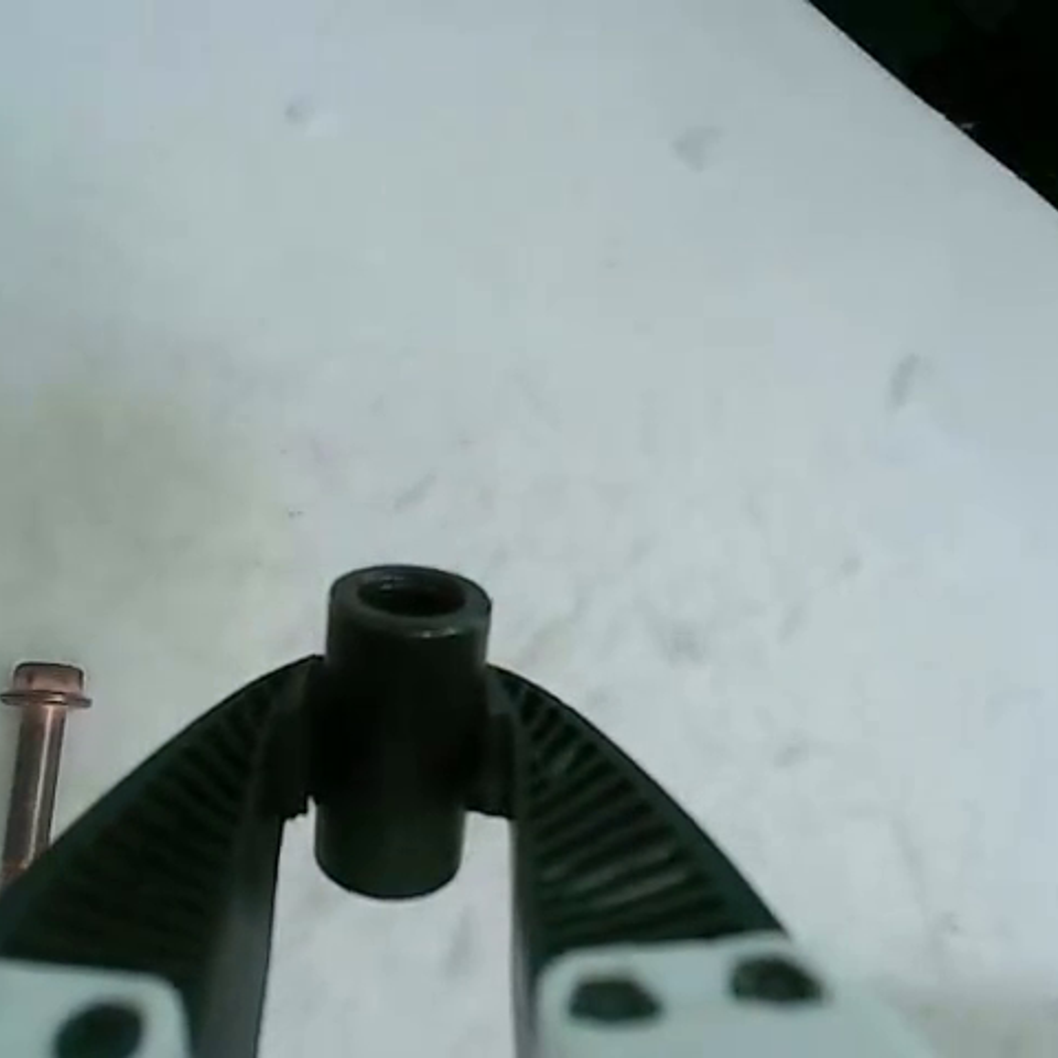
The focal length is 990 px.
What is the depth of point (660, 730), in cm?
27.6
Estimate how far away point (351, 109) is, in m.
0.322
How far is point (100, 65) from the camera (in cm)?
30.6
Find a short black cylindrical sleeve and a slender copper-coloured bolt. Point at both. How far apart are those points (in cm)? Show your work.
Short black cylindrical sleeve: at (404, 739), depth ≈ 12.3 cm
Slender copper-coloured bolt: at (42, 761), depth ≈ 23.2 cm
Gap across the image ≈ 9.2 cm
Depth gap = 23.2 - 12.3 = 10.9 cm
Straight-line distance = √(gap across the image² + depth gap²) = √(9.2² + 10.9²) = 14.3 cm
